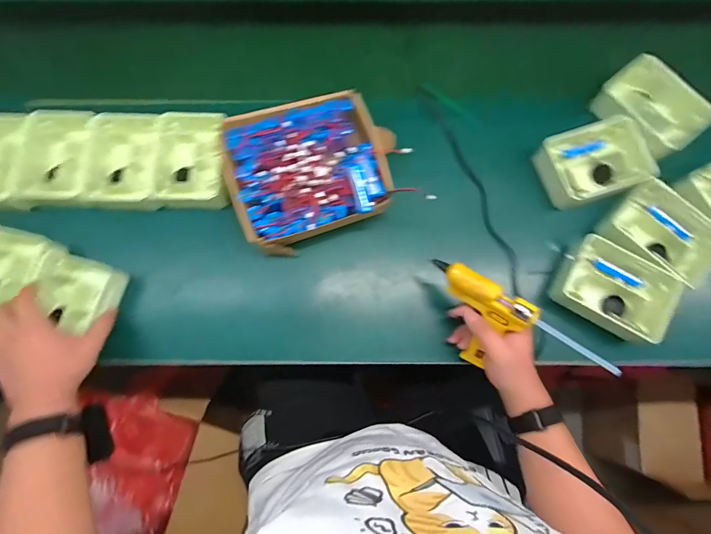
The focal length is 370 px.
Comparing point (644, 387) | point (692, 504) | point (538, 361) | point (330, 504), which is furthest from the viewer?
point (644, 387)

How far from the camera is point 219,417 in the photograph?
94.4cm

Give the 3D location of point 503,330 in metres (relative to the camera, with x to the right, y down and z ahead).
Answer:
(0.189, 0.081, 0.472)

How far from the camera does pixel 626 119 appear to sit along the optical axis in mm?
576

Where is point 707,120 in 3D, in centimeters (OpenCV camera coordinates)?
(54.1, -22.5, 56.9)

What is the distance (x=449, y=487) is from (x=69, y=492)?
41.3 cm

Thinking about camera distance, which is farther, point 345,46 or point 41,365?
point 345,46

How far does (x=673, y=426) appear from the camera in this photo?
0.92 m

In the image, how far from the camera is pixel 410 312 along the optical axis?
608 millimetres

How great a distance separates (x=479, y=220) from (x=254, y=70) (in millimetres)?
554

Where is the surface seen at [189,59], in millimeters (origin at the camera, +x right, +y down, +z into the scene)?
(-330, -412, 734)

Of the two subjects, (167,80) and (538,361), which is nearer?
(538,361)

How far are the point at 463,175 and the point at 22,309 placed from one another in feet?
2.14

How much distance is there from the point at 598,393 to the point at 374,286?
798mm

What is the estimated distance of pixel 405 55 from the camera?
2.261 feet

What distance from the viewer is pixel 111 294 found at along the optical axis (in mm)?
547

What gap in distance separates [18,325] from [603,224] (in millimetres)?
818

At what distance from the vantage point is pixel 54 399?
44.1cm

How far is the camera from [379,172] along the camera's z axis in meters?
0.53

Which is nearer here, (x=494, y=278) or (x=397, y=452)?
(x=397, y=452)

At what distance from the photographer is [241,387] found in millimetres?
961

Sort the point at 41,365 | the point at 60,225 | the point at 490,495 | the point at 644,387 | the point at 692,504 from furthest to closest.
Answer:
the point at 644,387, the point at 692,504, the point at 60,225, the point at 41,365, the point at 490,495

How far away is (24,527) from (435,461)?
424 millimetres
